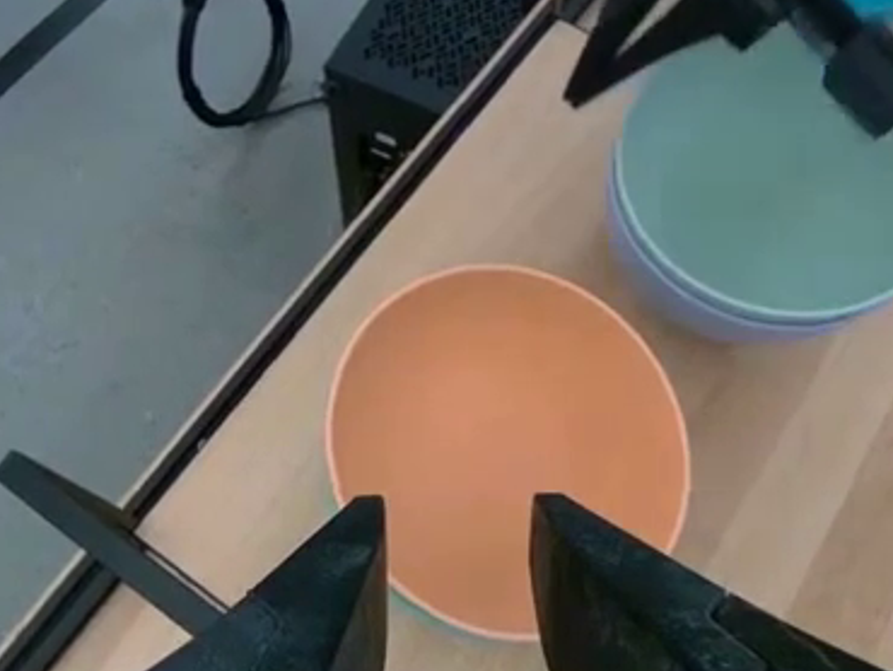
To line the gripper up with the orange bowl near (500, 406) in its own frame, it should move 36 millimeters to the right and 73 millimeters down.
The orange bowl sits 358 millimeters from the camera.
